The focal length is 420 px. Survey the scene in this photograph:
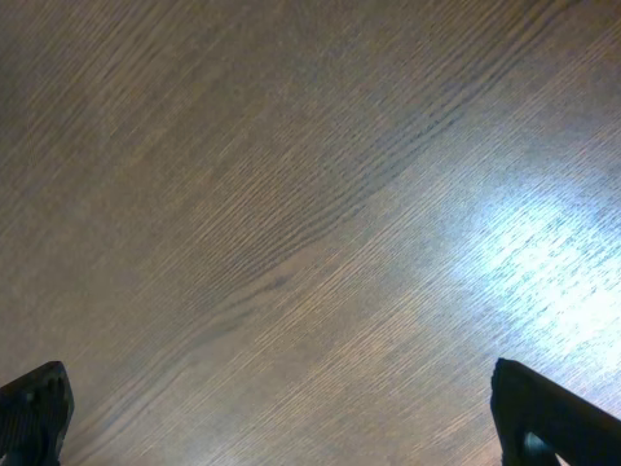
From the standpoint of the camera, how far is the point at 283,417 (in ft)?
1.10

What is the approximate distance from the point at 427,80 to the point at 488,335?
19.3cm

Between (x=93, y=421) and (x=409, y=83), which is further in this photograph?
(x=93, y=421)

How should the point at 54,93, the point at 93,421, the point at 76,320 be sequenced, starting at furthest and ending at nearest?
the point at 93,421 > the point at 76,320 > the point at 54,93

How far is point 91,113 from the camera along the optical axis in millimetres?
271

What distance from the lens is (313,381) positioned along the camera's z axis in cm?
33.0

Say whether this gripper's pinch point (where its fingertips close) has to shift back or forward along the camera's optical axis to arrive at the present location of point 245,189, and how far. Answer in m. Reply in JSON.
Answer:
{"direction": "forward", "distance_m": 0.196}

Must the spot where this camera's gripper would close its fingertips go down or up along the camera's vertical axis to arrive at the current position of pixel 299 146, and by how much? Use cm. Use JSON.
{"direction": "up", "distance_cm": 9.3}

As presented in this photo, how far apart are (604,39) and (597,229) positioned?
0.13m

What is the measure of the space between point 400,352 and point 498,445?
120 mm

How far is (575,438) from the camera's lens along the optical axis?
0.07m

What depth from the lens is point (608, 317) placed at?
333mm

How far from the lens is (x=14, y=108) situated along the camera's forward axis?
266 millimetres

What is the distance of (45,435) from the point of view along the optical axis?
8.2 cm

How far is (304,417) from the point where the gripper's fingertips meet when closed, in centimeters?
26.9

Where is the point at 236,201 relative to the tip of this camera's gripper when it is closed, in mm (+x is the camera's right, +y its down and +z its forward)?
(-44, -57, 198)

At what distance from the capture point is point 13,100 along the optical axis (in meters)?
0.27

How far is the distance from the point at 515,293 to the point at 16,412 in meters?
0.32

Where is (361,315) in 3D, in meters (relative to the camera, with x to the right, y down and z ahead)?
(0.037, 0.061, 0.319)

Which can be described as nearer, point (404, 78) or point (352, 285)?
point (404, 78)

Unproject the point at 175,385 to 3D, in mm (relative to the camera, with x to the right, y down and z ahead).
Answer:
(-107, 120, 324)

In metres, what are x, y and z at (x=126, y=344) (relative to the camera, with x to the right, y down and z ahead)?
(-0.143, 0.087, 0.313)

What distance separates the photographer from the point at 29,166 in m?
0.28

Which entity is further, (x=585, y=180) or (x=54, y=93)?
(x=585, y=180)

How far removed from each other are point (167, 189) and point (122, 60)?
9.0 centimetres

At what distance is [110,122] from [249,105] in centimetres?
9.5

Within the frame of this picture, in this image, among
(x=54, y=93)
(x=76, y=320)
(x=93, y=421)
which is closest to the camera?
(x=54, y=93)
